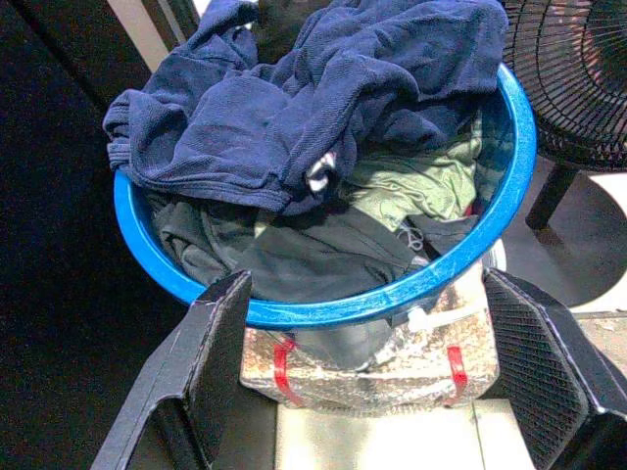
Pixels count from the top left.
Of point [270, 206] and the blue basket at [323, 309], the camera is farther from point [270, 206].
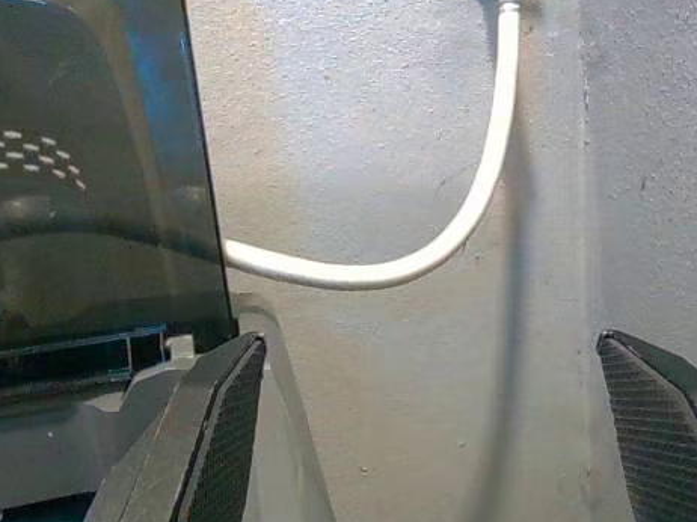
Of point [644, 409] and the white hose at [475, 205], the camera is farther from the white hose at [475, 205].
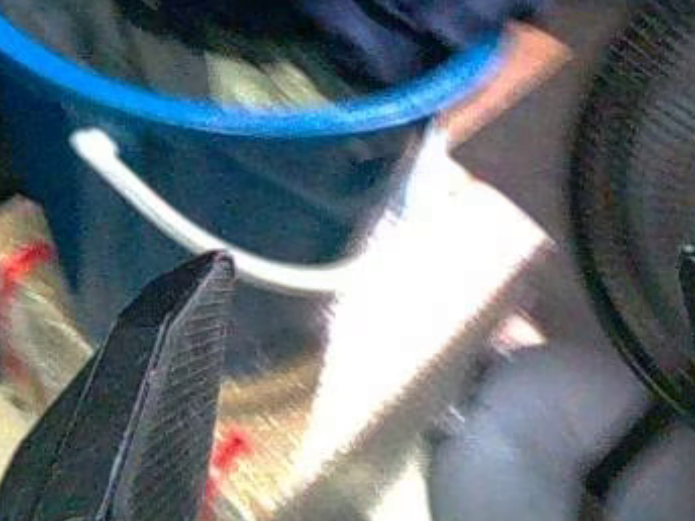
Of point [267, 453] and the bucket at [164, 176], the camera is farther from point [267, 453].
